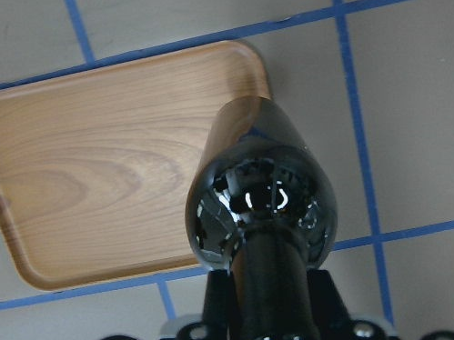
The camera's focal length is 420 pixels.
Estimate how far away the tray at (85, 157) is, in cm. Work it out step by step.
True size ≈ 22.9 cm
Edges: (105, 67), (150, 273)
Apparent size = √((150 − 105)² + (273 − 67)²) = 211 px
Distance from the camera = focal length × true size / apparent size = 420 × 22.9 / 211 = 45.6 cm
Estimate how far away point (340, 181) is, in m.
0.438
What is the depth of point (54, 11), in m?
0.400
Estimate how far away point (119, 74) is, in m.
0.414
